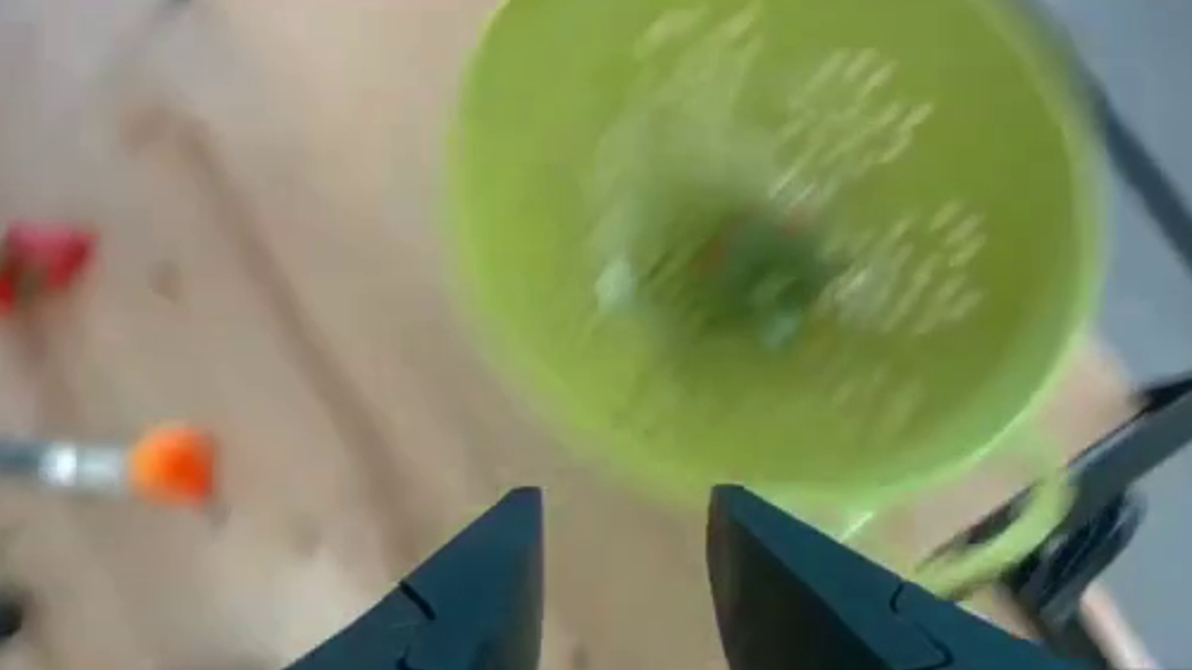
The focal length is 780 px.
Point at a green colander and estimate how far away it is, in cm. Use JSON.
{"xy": [775, 199], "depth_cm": 23.3}
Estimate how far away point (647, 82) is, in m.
0.222
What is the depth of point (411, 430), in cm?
37.2
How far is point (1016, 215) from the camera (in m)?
0.195
